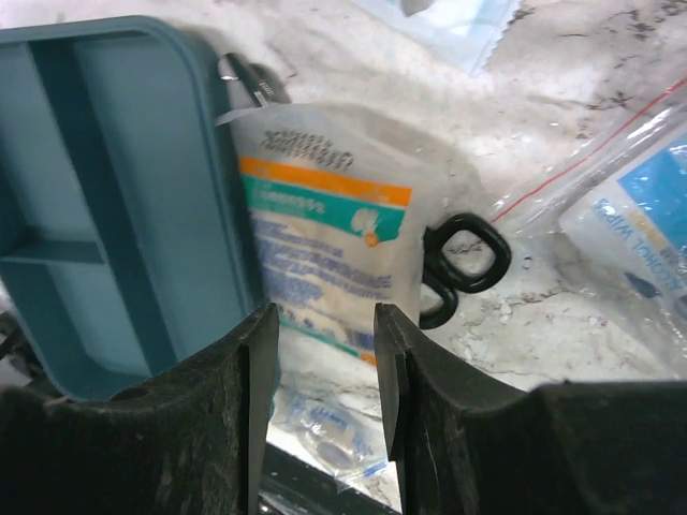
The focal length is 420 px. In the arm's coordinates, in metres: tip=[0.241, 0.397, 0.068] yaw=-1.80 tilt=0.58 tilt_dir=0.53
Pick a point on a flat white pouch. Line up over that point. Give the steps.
Flat white pouch: at (322, 236)
Spot straight below the gripper: (349, 283)
Error right in the image ≈ -0.013 m
Error up in the image ≈ 0.015 m
Image right, in the arm's axes = (cos(yaw), sin(yaw)) = (cos(-1.80), sin(-1.80)) = (-0.227, -0.974)
Image up, in the arm's axes = (-sin(yaw), cos(yaw)) = (0.974, -0.227)
Move = error right × image right + error up × image up = -0.013 × (-0.227, -0.974) + 0.015 × (0.974, -0.227) = (0.018, 0.009) m
Target = tip + move = (0.241, 0.397) + (0.018, 0.009) = (0.259, 0.406) m
Distance to move = √(0.018² + 0.009²) = 0.02012 m
Lined up before moving (within 0.02 m)? 0.02012 ≥ 0.02, so no
